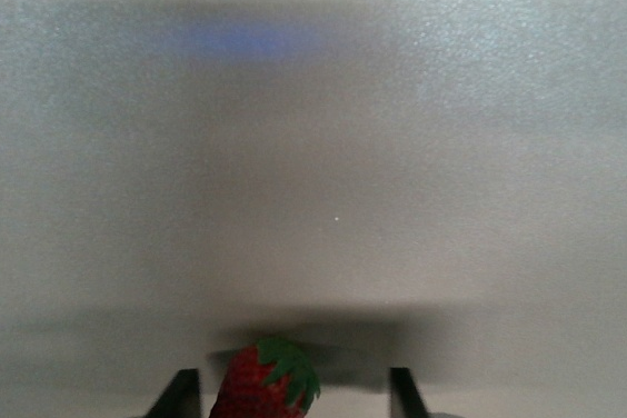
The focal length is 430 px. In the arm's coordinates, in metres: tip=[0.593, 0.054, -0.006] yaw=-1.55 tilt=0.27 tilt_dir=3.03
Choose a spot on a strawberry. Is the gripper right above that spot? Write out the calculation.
Strawberry: at (269, 389)
Going straight down, the gripper lands at: (294, 383)
Gap right in the image ≈ -0.006 m
Gap up in the image ≈ 0.018 m
Image right, in the arm's axes = (cos(yaw), sin(yaw)) = (cos(-1.55), sin(-1.55)) = (0.021, -1.000)
Image up, in the arm's axes = (-sin(yaw), cos(yaw)) = (1.000, 0.021)
Move = gap right × image right + gap up × image up = -0.006 × (0.021, -1.000) + 0.018 × (1.000, 0.021) = (0.018, 0.006) m
New position = tip + move = (0.593, 0.054) + (0.018, 0.006) = (0.611, 0.060) m
Length of the move = √(0.018² + 0.006²) = 0.019 m
Lined up (within 0.02 m)? 0.019 < 0.02, so yes
